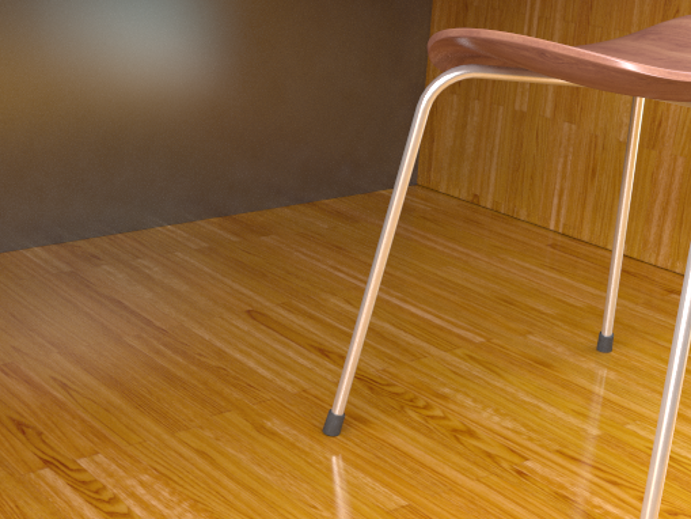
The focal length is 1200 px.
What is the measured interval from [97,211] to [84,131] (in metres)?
0.12

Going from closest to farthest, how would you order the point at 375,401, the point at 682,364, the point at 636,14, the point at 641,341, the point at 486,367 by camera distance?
the point at 682,364, the point at 375,401, the point at 486,367, the point at 641,341, the point at 636,14

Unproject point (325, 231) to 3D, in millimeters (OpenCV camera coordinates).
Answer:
(-31, -41, 1800)

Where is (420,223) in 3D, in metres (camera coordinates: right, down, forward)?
(0.11, -0.05, 1.87)

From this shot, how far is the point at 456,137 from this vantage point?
2.00 metres

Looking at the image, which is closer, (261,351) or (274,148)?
(261,351)

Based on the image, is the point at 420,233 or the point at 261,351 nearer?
the point at 261,351

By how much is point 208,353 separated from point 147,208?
47 cm

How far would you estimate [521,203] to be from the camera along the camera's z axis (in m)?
1.91

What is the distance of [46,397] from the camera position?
3.94 ft

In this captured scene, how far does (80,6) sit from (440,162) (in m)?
0.70

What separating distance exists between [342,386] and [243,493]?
0.52 feet

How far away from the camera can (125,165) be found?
67.2 inches

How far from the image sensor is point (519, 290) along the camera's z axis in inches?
63.1

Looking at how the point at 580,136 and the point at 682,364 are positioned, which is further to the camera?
the point at 580,136

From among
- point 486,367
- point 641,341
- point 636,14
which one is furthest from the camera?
point 636,14

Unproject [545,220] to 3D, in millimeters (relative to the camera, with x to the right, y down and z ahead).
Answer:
(305, -58, 1878)

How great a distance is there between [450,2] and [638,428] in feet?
3.12

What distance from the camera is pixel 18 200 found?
1.61 m

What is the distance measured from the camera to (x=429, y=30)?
201cm

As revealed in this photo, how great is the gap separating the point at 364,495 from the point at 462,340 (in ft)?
1.32

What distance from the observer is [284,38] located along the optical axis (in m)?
1.82

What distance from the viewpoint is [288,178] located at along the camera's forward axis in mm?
1905
